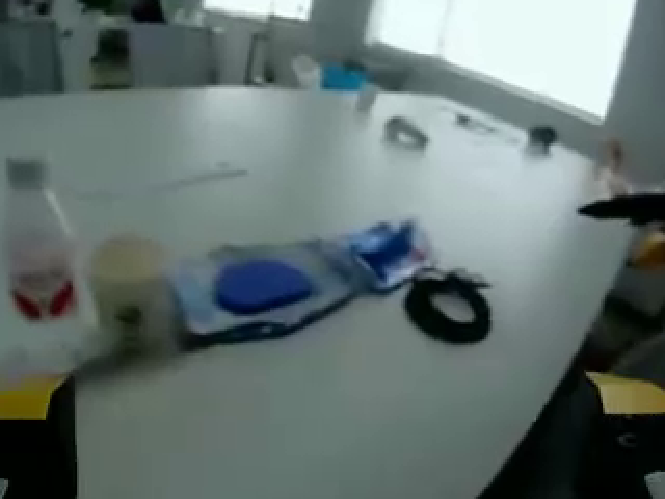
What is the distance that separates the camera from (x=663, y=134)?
5.668 feet

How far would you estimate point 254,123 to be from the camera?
1.00 metres

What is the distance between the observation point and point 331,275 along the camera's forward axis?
19.49 inches

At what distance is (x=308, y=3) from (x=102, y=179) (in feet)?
10.41

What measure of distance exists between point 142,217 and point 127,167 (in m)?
0.17

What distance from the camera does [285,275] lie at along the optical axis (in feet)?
1.57

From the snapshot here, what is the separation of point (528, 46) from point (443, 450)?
2.48 m

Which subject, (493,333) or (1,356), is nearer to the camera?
(1,356)

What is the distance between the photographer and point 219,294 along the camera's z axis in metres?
0.42

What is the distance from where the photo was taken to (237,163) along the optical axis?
30.10 inches

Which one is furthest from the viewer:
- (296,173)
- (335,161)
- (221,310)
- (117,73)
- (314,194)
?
(117,73)

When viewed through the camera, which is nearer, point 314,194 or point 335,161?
point 314,194

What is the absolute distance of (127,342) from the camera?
336mm

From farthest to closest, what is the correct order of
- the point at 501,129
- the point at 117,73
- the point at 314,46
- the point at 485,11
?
1. the point at 117,73
2. the point at 314,46
3. the point at 485,11
4. the point at 501,129

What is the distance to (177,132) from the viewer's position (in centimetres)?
84.6

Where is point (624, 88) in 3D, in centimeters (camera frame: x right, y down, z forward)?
(154.1, -78.5, 182.0)

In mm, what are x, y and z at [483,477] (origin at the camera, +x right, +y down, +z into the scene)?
(121, 185, 307)

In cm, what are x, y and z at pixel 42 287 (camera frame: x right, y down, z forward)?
(-19.6, 3.1, 25.3)

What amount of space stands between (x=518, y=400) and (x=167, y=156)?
0.65m

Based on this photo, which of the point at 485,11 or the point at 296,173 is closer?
the point at 296,173

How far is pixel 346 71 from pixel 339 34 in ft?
4.01

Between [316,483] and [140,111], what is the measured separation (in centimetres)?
90.0

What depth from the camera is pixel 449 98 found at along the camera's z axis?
2.56m
